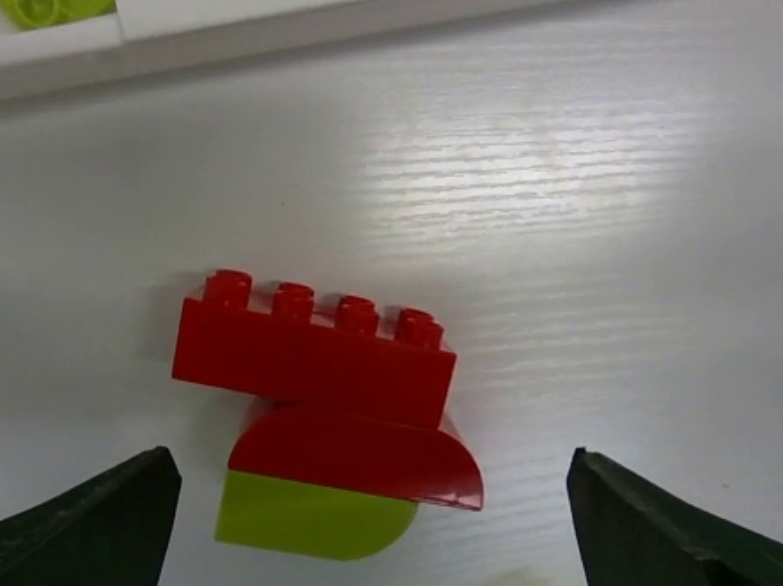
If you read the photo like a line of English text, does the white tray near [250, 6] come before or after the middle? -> before
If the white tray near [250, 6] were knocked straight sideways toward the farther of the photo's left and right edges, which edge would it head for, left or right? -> right
